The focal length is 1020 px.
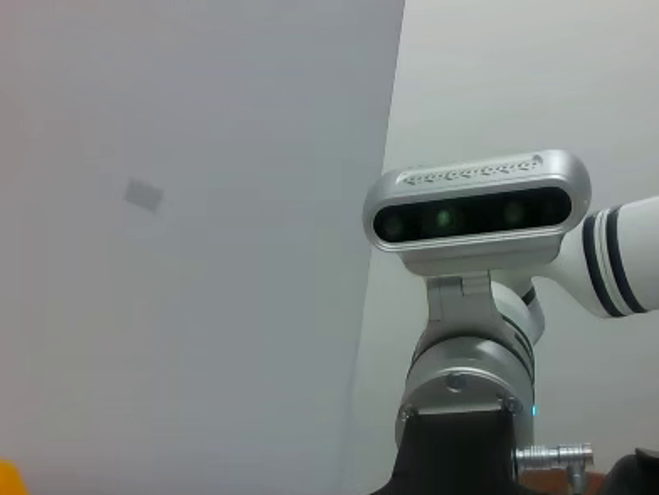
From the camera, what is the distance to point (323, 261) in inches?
34.64

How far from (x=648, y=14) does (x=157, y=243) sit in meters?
1.950

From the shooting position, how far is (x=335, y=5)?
2.876 ft

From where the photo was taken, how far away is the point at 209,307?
34.38 inches

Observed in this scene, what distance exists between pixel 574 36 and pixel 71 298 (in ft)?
6.272

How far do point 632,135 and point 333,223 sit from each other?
1837 mm

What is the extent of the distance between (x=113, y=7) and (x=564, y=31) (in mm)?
1832

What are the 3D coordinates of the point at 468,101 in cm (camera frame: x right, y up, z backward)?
(33.6, 35.2, -252.8)

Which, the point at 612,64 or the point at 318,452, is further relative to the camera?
the point at 612,64

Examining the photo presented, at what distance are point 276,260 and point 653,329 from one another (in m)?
2.061

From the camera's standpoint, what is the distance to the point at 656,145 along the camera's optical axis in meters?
2.551

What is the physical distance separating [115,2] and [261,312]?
0.931 feet

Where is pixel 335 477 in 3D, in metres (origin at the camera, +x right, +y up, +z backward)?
(0.005, -0.200, -0.881)

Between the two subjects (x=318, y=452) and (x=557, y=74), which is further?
(x=557, y=74)

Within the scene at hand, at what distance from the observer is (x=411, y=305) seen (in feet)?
8.865

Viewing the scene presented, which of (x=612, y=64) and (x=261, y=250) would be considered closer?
(x=261, y=250)

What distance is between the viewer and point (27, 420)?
862 mm

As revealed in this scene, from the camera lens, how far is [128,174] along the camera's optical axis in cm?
86.6

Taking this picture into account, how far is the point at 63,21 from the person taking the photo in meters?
0.858

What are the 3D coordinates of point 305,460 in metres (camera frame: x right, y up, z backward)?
(-0.021, -0.185, -0.879)

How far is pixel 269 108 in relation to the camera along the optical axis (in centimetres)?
87.5
